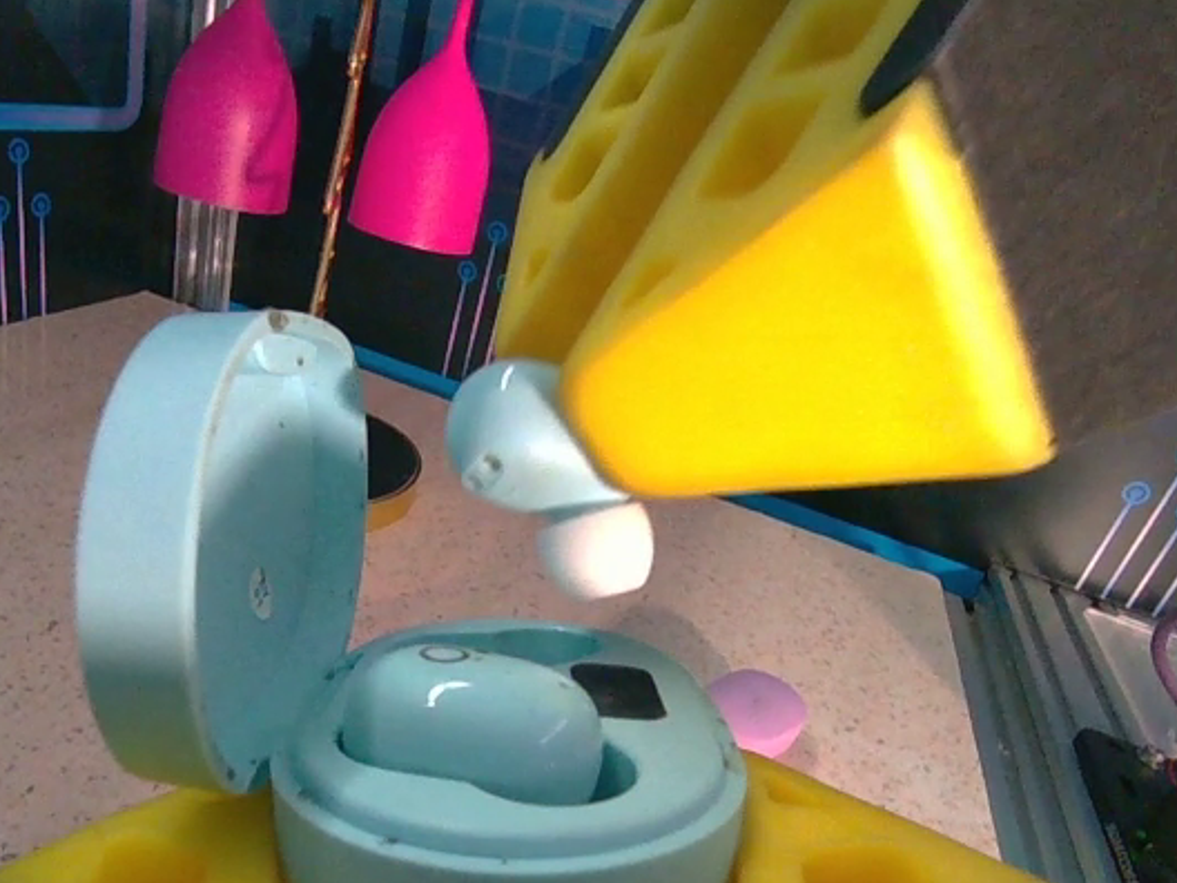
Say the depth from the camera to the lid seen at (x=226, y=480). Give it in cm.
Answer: Looks like 7.3 cm.
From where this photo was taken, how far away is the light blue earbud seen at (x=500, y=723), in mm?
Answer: Depth: 65 mm.
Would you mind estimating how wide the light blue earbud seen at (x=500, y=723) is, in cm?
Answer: Something like 1.0 cm.
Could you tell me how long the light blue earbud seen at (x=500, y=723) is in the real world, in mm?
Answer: Estimated 21 mm.
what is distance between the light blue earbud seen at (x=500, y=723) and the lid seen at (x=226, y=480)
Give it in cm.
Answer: It's about 3.1 cm.
